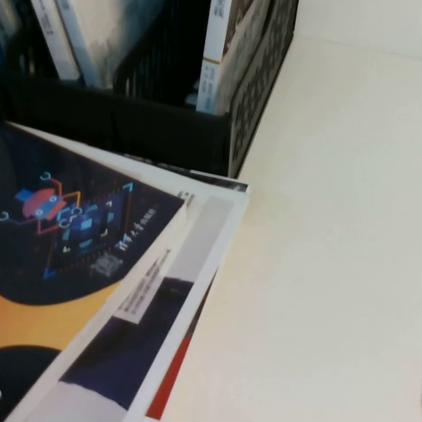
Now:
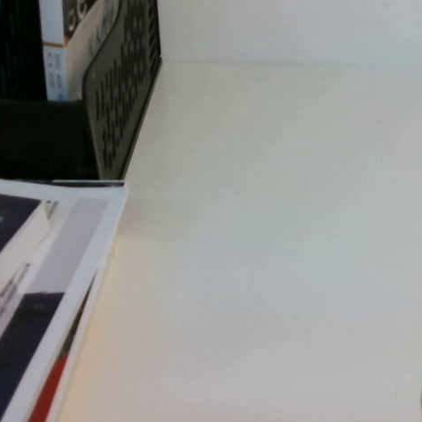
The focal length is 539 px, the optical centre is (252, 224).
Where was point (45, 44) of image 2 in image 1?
[204, 59]
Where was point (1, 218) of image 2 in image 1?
[153, 211]
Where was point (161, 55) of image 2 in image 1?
[293, 32]
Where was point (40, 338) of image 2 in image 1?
[173, 318]
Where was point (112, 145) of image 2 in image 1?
[241, 139]
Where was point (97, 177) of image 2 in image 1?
[226, 174]
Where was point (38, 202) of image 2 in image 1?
[182, 201]
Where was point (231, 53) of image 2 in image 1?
[360, 39]
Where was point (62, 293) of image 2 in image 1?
[191, 283]
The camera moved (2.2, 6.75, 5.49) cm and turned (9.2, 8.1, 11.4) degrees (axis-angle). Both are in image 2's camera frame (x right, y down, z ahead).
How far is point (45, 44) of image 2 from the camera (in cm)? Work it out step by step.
Match in image 1: (204, 59)
Lens distortion: small
With the camera's turn undone = (204, 59) rotated by (-9.2, -8.1, -11.4) degrees = (106, 167)
Disparity in y = 167 - 44 = 123 px
Pixels from centre = 167 - 224 = -57 px
Depth = (focal length * move down - pixels from centre * move ahead) / disparity = (539 * 6.75 - (-57) * 5.49) / 123 = (3638.25 - (-312.93)) / 123 = 3951.18 / 123 = 32.1 cm
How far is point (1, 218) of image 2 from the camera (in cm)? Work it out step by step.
Match in image 1: (153, 211)
Lens distortion: small
With the camera's turn undone = (153, 211) rotated by (-9.2, -8.1, -11.4) degrees = (78, 328)
Disparity in y = 328 - 218 = 110 px
Pixels from centre = 328 - 224 = 104 px
Depth = (focal length * move down - pixels from centre * move ahead) / disparity = (539 * 6.75 - 104 * 5.49) / 110 = (3638.25 - 570.96) / 110 = 3067.29 / 110 = 27.9 cm
